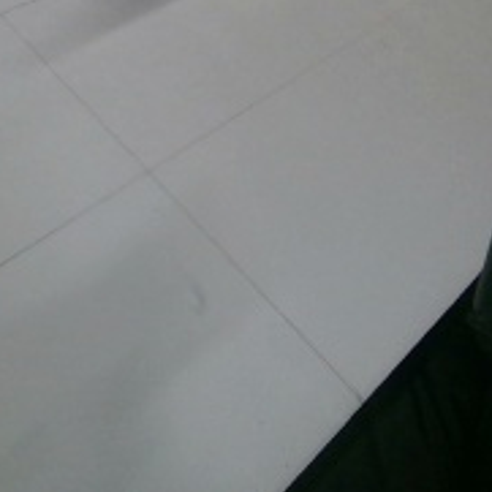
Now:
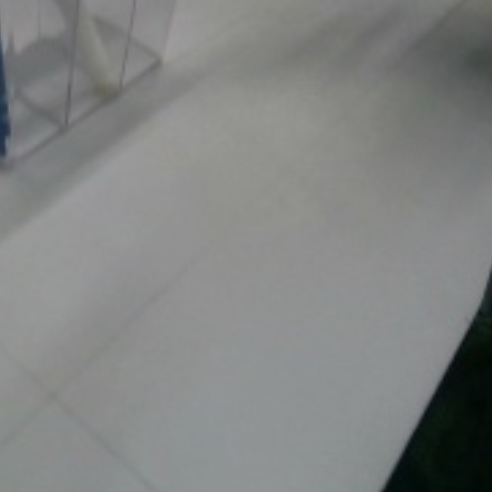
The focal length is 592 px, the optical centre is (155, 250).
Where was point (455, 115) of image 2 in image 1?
out of view
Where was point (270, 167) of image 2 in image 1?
[377, 11]
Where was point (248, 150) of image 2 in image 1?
out of view
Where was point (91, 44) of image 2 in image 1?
out of view
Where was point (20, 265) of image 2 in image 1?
[125, 57]
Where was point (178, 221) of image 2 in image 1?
[280, 45]
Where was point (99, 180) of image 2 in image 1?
out of view
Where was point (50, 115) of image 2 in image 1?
out of view
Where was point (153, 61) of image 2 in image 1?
out of view
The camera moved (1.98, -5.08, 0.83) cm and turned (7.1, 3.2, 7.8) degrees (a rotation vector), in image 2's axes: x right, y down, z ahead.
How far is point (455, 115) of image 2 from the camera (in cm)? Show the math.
Same point in image 1: out of view, so can't triangulate
Depth ≈ 35.5 cm
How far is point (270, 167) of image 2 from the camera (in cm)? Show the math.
Same point in image 1: (377, 11)
Lens distortion: small
Without the rotation = (377, 11) rotated by (-7.1, -3.2, -7.8) degrees = (304, 72)
Shift in y = 72 − 167 = -95 px
Pixels from centre = 72 − 250 = -178 px
Depth = (focal length × move down − pixels from centre × move ahead) ÷ shift = (592 × (-5.08) − (-178) × 0.83) ÷ (-95) = (-3007.36 − (-147.74)) ÷ (-95) = -2859.62 ÷ (-95) = 30.1 cm
